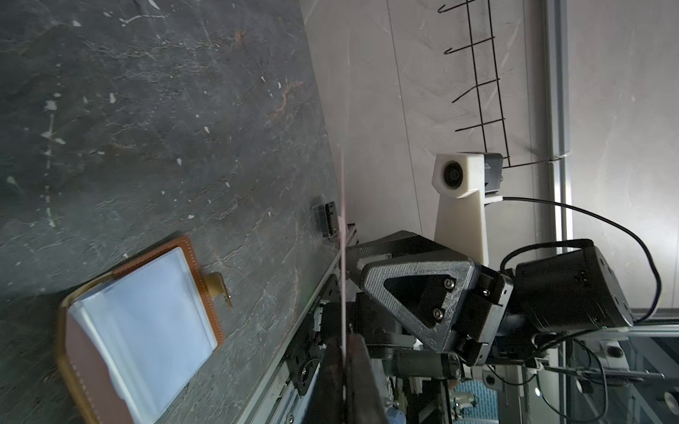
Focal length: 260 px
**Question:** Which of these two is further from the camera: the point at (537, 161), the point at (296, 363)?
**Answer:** the point at (537, 161)

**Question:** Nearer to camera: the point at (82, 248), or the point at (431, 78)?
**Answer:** the point at (82, 248)

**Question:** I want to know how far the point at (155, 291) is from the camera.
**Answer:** 20.1 cm

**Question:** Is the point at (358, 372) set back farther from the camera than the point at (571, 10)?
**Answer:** no

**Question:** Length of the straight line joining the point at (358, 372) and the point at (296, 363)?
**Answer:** 33.1 cm

